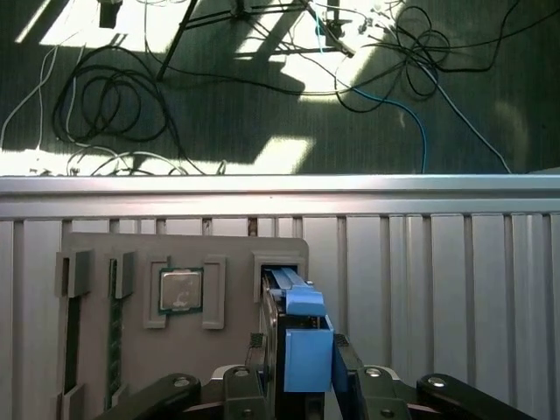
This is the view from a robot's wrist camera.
Input: Depth comparison between the grey holder tray and the disk: which is farther? Reply in plain English.
Output: Of the grey holder tray and the disk, the more distant from the viewpoint is the grey holder tray.
Input: gripper aperture needed for the processor chip in cm? Reply in plain English.
Output: The processor chip measures 3 cm across.
Input: At what distance from the camera does the processor chip appear in cm? Reply in plain English.
Output: The processor chip lies at roughly 28 cm from the camera.
